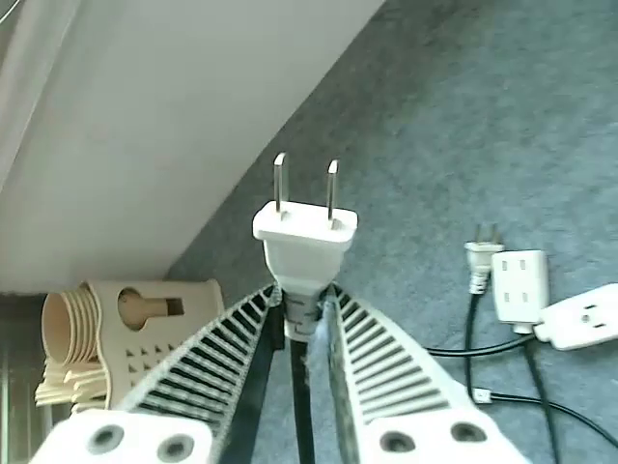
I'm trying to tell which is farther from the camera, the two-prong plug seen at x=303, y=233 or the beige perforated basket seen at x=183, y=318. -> The beige perforated basket
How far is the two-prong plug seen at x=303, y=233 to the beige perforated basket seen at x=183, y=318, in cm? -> 44.9 cm
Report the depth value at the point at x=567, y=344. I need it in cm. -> 26.9 cm
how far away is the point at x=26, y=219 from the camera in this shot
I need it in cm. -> 50.0 cm
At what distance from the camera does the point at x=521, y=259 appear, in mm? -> 295 mm
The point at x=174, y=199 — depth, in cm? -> 55.0 cm
